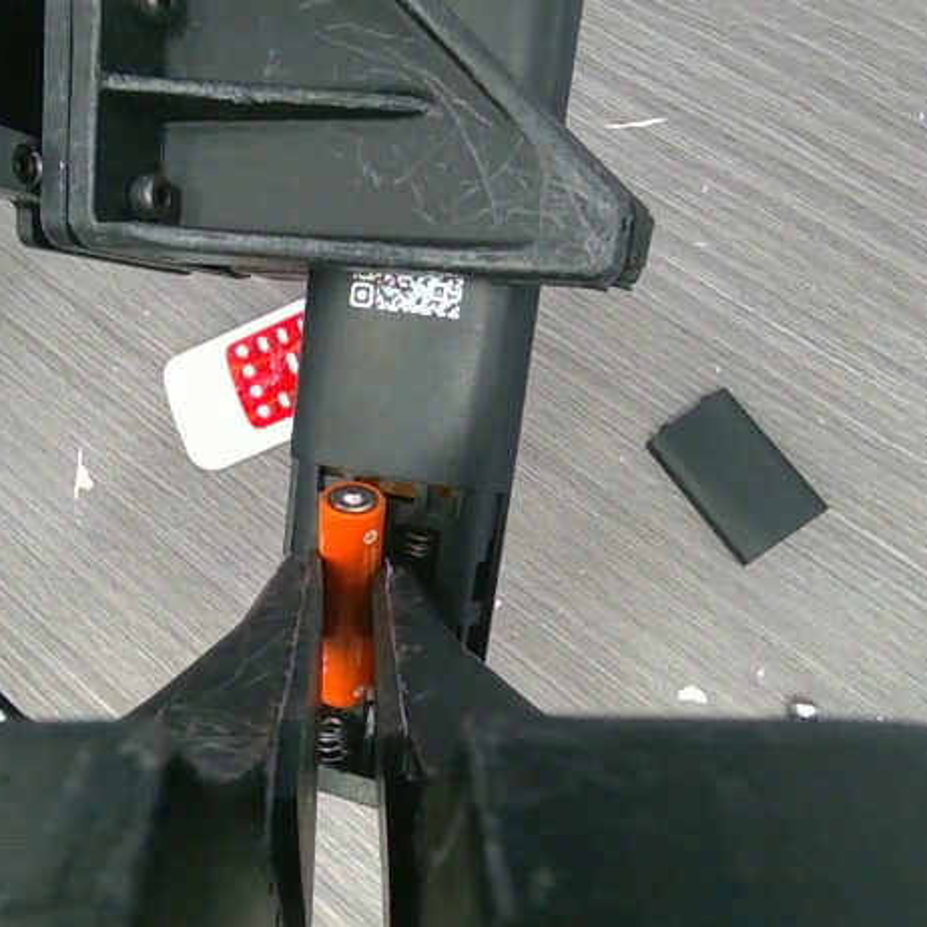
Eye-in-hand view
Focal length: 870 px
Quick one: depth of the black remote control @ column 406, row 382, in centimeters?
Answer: approximately 14.0cm
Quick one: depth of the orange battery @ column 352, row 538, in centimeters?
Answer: approximately 13.1cm
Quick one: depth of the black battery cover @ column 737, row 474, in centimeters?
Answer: approximately 34.0cm
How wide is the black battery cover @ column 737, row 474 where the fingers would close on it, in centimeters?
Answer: approximately 3.9cm
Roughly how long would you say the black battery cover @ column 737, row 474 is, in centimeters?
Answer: approximately 6.1cm
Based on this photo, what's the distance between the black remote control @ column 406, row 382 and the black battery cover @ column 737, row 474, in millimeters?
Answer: approximately 244mm
